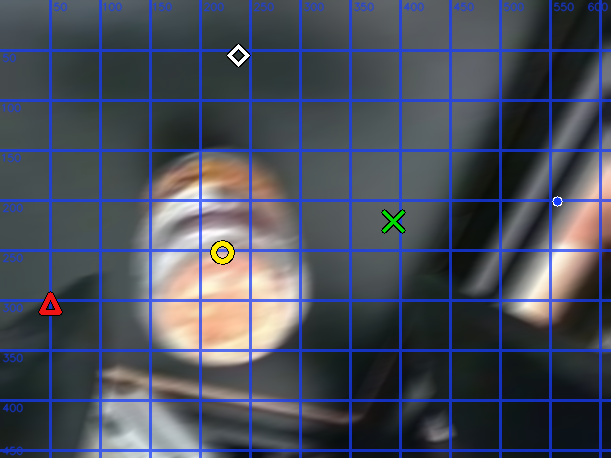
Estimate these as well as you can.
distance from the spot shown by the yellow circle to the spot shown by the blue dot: 13 cm
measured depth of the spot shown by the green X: 21 cm
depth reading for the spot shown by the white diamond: 17 cm
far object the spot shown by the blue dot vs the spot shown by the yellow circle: the spot shown by the blue dot
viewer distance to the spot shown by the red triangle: 9 cm
